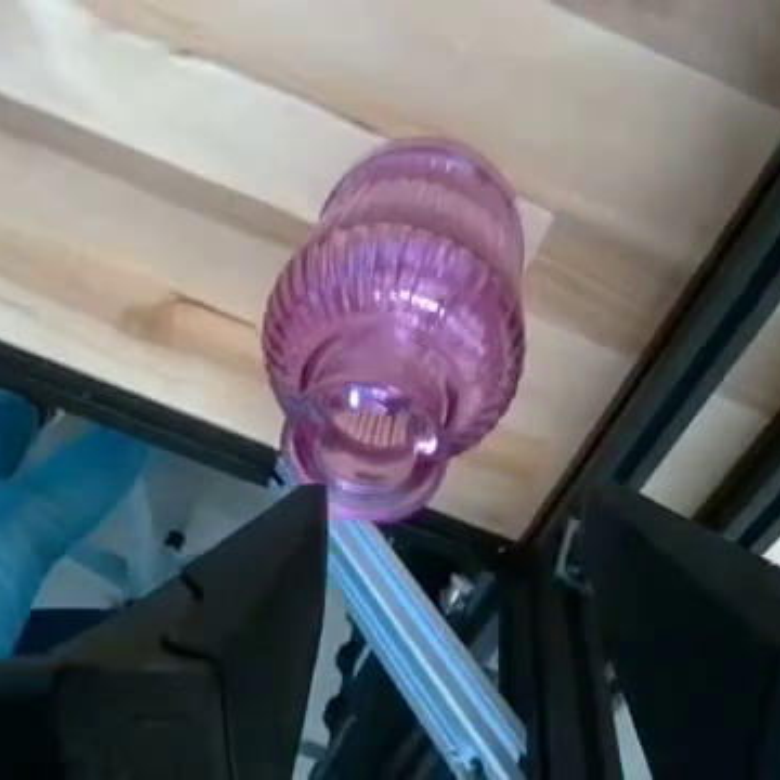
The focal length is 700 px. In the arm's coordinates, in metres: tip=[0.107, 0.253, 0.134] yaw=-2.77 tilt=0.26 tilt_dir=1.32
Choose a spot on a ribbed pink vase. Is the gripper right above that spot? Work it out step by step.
Ribbed pink vase: pixel (395, 304)
Where the gripper would land: (494, 215)
Error right in the picture ≈ -0.017 m
Error up in the picture ≈ 0.014 m, after correcting for the viewing angle (in raw pixels, the point is below the landing spot)
Picture right, in the arm's axes = (cos(yaw), sin(yaw)) = (cos(-2.77), sin(-2.77)) = (-0.932, -0.363)
Picture up, in the arm's axes = (-sin(yaw), cos(yaw)) = (0.363, -0.932)
Move = error right · picture right + error up · picture up = -0.017 · (-0.932, -0.363) + 0.014 · (0.363, -0.932) = (0.021, -0.007) m
New position = tip + move = (0.107, 0.253) + (0.021, -0.007) = (0.128, 0.246) m
Length of the move = √(0.021² + (-0.007)²) = 0.022 m
Lined up (within 0.02 m)? 0.022 ≥ 0.02, so no
